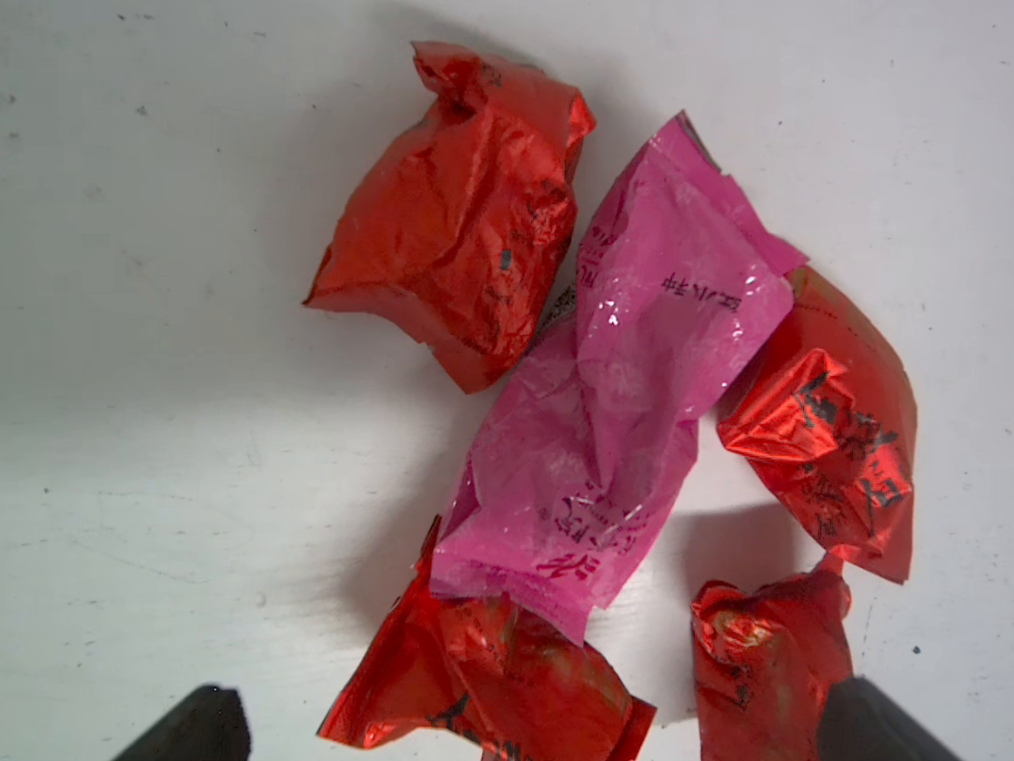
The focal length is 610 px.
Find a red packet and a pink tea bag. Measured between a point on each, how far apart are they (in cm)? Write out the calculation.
Red packet: pixel (453, 232), depth: about 13.9 cm
Pink tea bag: pixel (587, 441), depth: about 15.1 cm
Offset across the image: about 5.6 cm
Depth offset = 15.1 - 13.9 = 1.2 cm
Total distance = sqrt(offset across the image^2 + depth offset^2) = sqrt(5.6^2 + 1.2^2) = 5.7 cm
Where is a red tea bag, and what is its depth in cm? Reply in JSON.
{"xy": [471, 669], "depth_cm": 14.8}
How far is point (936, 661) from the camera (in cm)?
23.3
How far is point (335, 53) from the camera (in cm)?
16.0
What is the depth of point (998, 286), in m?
0.223
